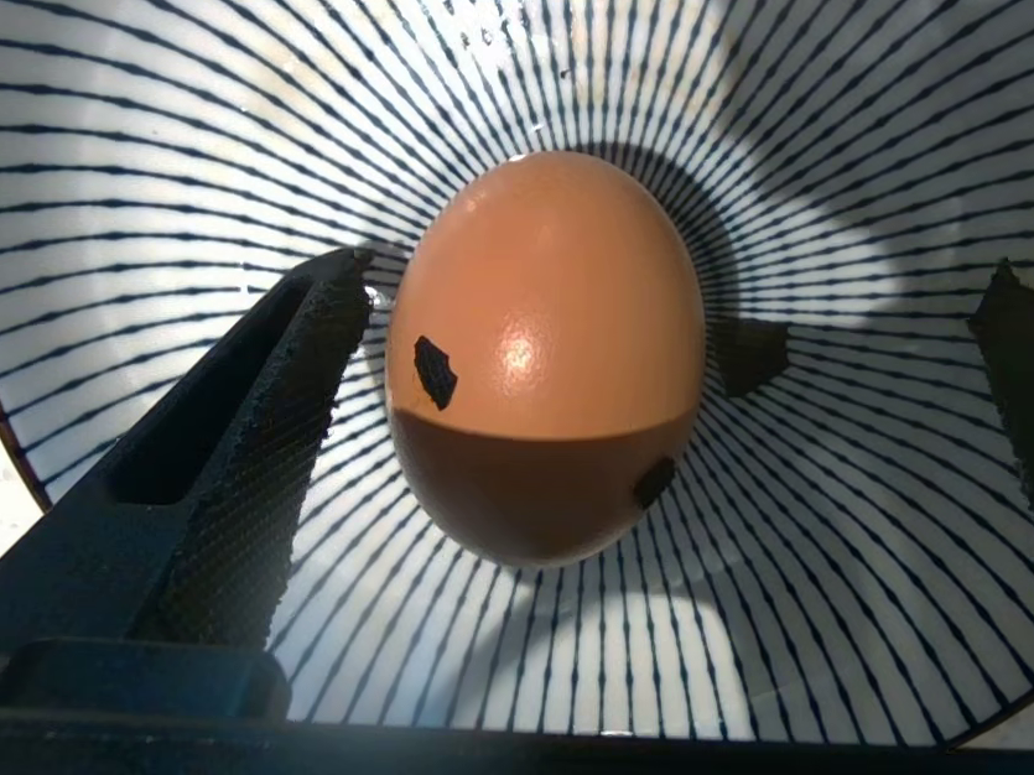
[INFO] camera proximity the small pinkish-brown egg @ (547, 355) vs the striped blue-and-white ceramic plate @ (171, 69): the small pinkish-brown egg
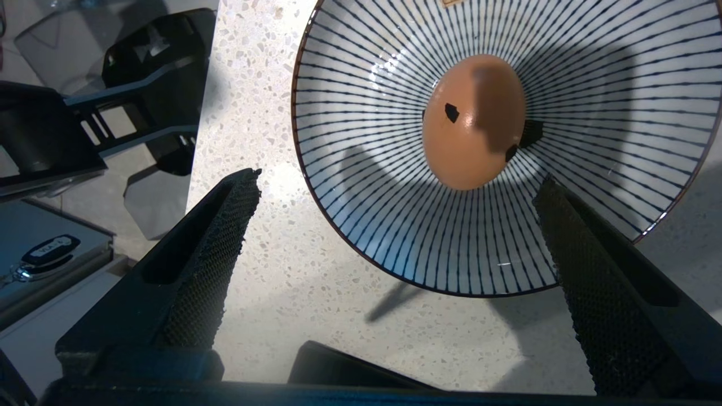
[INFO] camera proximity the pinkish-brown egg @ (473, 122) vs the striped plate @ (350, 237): the pinkish-brown egg
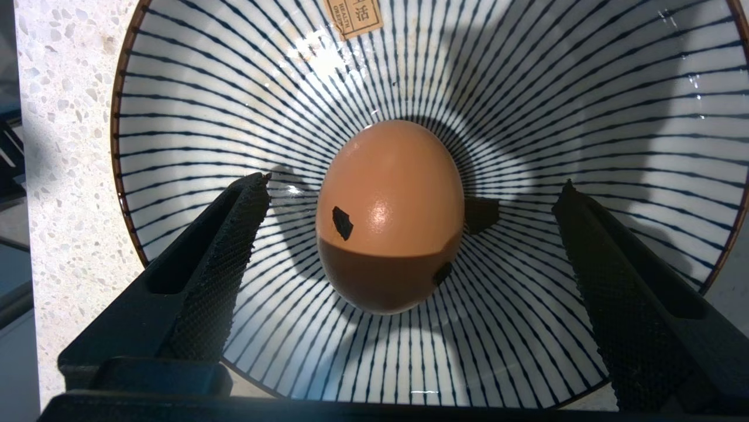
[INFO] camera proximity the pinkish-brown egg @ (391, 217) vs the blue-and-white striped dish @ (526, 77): the pinkish-brown egg
